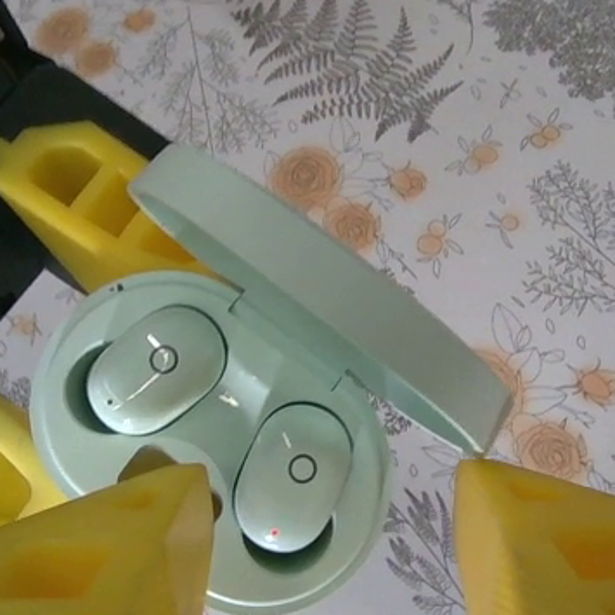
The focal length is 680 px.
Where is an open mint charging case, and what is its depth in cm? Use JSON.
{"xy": [286, 281], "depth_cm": 8.3}
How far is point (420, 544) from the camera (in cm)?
29.3
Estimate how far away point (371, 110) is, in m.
0.39
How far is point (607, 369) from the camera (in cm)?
31.1
